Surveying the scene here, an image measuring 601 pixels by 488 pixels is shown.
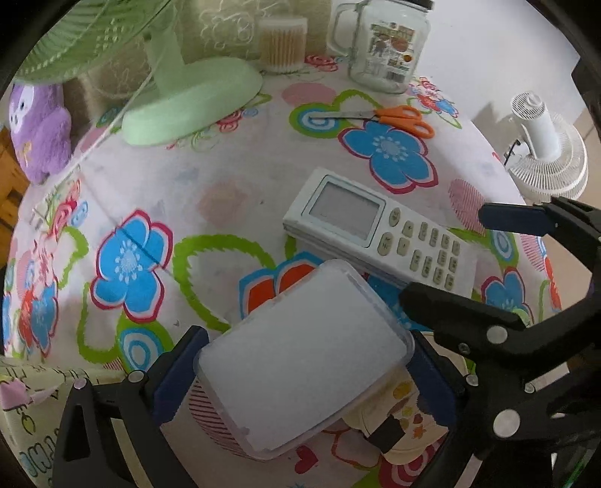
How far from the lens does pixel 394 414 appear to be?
0.096m

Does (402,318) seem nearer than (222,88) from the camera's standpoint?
Yes

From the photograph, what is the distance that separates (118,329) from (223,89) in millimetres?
225

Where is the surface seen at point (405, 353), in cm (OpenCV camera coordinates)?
(4.2, 3.7, 8.2)

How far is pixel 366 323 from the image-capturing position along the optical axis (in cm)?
8.7

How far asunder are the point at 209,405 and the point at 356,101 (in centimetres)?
28.0

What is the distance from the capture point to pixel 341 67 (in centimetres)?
22.3

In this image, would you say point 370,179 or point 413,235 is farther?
point 370,179

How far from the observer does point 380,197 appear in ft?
0.417

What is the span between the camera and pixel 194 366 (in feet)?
0.279

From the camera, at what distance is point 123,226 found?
0.134 metres

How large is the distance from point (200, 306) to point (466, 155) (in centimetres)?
27.2

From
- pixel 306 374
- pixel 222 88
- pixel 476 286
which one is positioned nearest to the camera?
pixel 306 374

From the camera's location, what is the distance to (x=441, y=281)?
0.365 feet

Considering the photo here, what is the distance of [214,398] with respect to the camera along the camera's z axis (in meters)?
0.079

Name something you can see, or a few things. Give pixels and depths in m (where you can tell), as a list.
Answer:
- clear box [304,360]
- white floor fan [545,150]
- round tin [405,416]: 0.095 m
- table [233,180]: 0.149 m

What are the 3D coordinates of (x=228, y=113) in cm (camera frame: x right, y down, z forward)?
(-7.0, -13.9, 17.5)

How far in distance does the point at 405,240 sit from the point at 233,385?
4.32 inches
